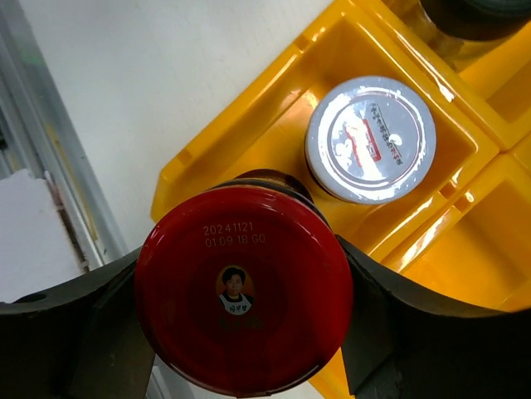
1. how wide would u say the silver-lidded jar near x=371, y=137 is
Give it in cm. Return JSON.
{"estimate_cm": 6.1}
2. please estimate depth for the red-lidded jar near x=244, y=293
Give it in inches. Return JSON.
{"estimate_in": 3.7}
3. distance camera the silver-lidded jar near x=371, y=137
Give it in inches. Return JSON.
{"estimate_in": 6.0}
